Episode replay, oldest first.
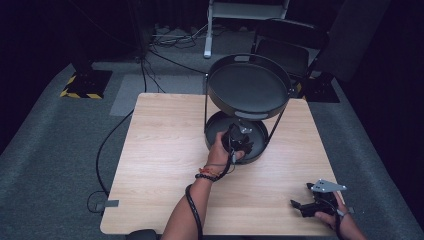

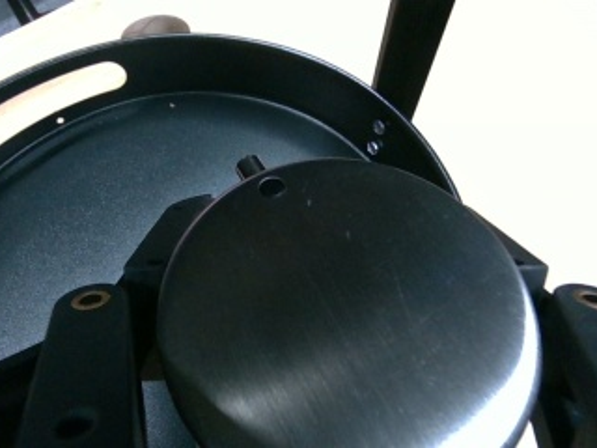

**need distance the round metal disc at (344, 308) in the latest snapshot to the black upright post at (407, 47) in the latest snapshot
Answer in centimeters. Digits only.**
13.1

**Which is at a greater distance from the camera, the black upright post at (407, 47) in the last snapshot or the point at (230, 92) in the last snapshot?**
point at (230, 92) in the last snapshot

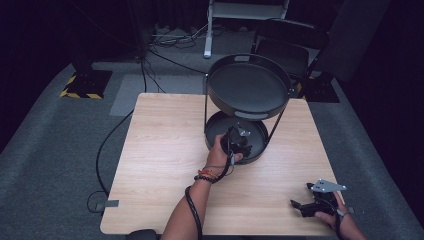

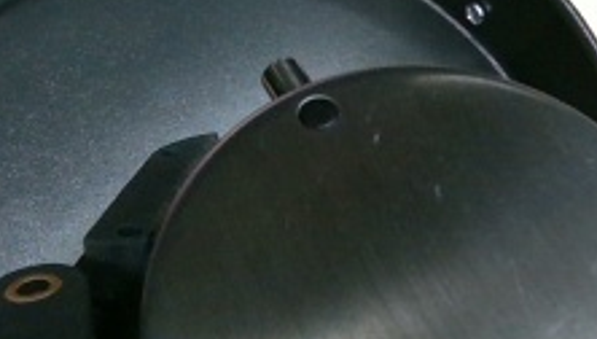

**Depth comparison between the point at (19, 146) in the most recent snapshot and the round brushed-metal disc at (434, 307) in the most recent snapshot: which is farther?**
point at (19, 146) in the most recent snapshot

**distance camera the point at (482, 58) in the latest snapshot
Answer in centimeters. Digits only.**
19.4

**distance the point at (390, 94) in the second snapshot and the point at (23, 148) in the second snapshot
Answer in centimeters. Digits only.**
20.0

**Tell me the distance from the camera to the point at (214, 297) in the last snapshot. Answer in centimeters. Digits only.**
7.0

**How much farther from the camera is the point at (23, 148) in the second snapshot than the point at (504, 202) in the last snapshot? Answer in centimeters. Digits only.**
14.7

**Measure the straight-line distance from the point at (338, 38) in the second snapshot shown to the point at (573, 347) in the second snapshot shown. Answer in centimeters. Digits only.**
26.2

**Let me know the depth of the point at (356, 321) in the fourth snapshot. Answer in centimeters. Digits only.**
6.6

